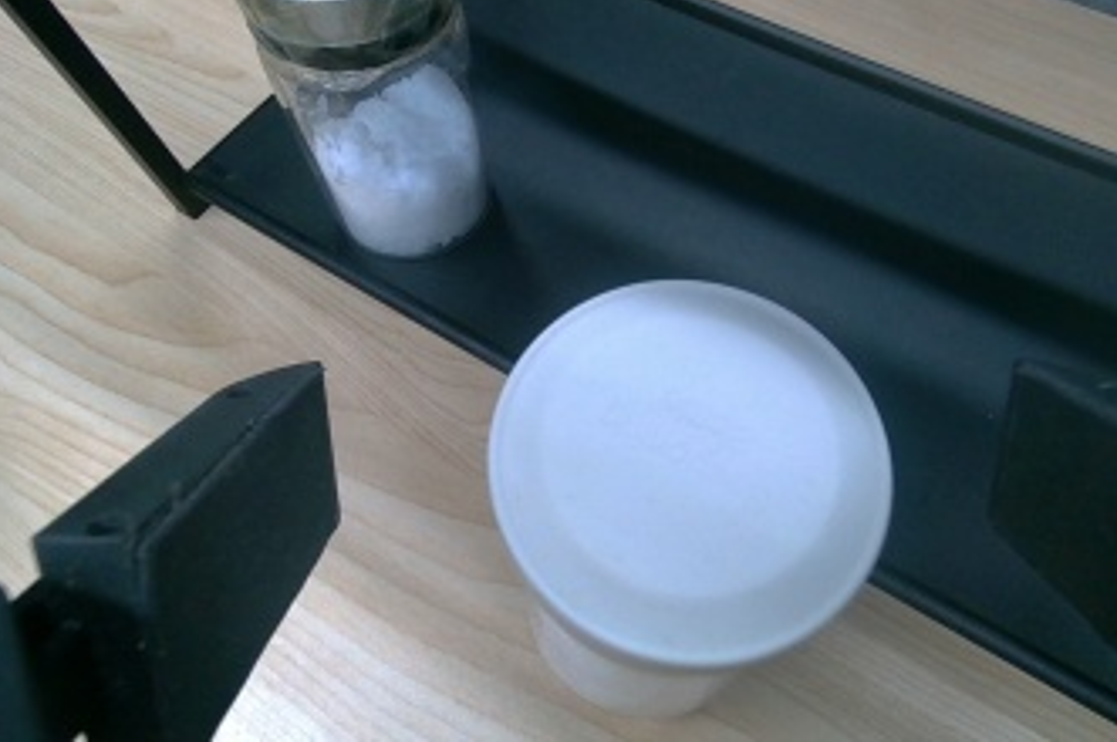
Which way the black rack at (919, 187) moves to reach the white lidded cup, left or right in the image: left.
Pushing the white lidded cup to the black rack at (919, 187) moves it, in depth from the camera, farther
Vertical direction of the black rack at (919, 187) from the white lidded cup in the frame: up
